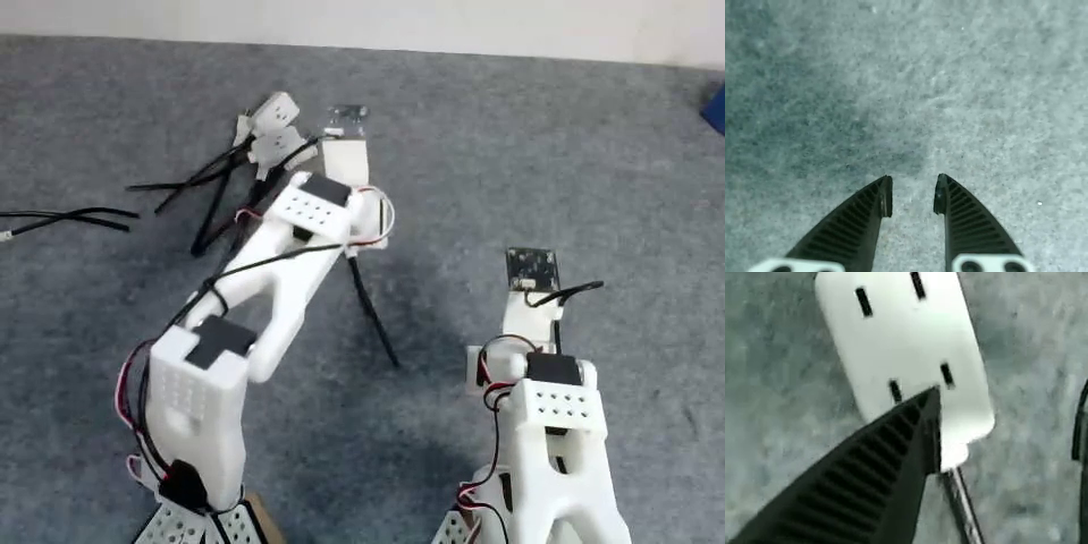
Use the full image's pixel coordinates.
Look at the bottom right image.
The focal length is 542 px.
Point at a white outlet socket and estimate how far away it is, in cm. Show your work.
Pixel: (904, 333)
Endpoints: (848, 378), (974, 337)
Apparent span = √((974 − 848)² + (378 − 337)²) = 133 px
True span ≈ 3.1 cm
Distance = focal length × true span / apparent span = 542 × 3.1 / 133 = 12.6 cm
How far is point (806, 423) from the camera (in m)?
0.137
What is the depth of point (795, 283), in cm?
13.5
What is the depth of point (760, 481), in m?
0.137
